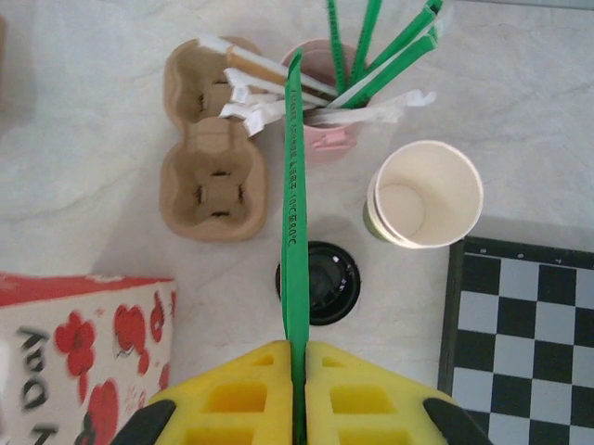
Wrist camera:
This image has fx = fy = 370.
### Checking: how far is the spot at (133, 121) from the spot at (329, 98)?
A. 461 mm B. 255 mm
B.

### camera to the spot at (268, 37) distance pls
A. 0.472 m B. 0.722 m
A.

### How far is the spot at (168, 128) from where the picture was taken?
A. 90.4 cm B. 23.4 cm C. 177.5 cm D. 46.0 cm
D.

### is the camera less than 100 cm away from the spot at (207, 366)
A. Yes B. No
A.

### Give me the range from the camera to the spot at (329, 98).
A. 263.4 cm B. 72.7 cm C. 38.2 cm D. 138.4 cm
C.

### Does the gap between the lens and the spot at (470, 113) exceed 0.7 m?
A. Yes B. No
B.

